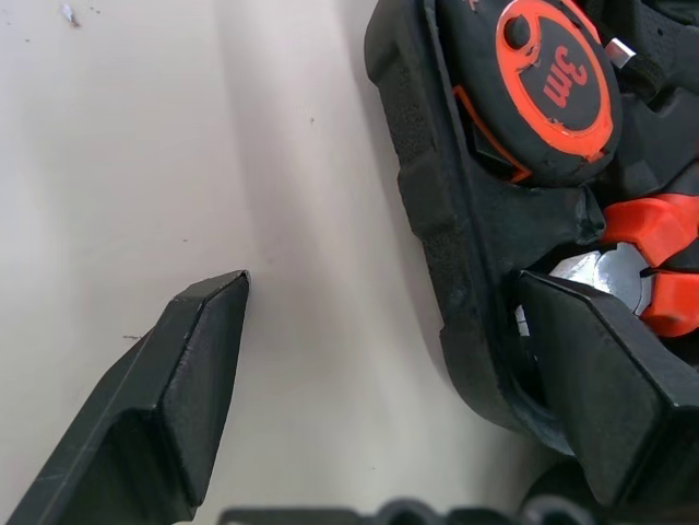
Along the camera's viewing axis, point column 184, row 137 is 10.0 centimeters out.
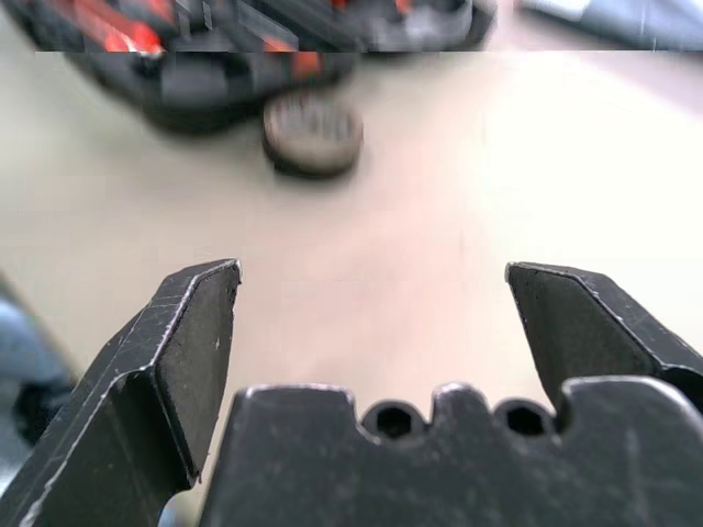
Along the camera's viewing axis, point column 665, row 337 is 6.4 centimeters out.
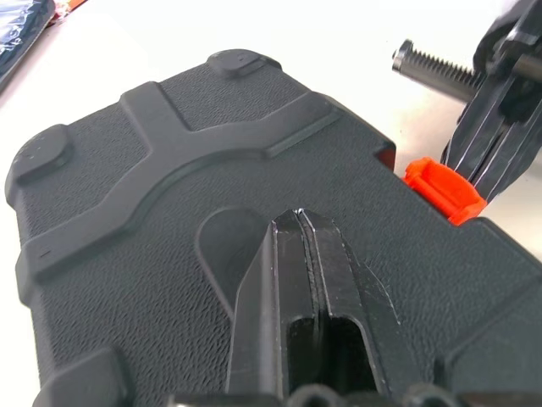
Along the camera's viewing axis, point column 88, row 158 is 15.7 centimeters out.
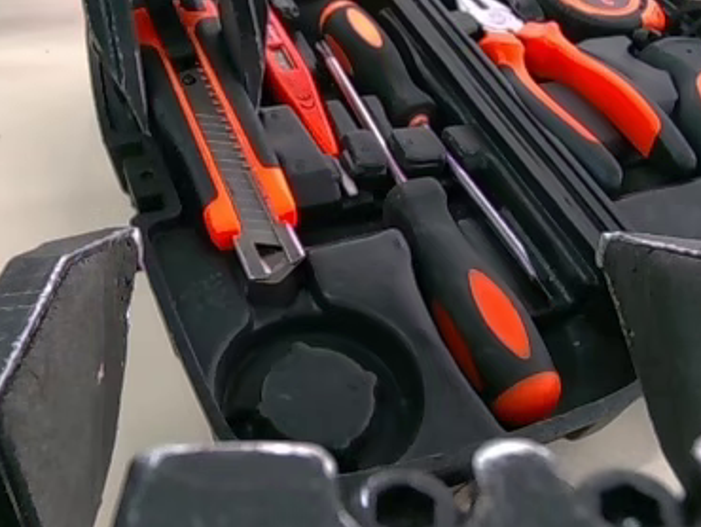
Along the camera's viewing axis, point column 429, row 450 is 19.3 centimeters out.
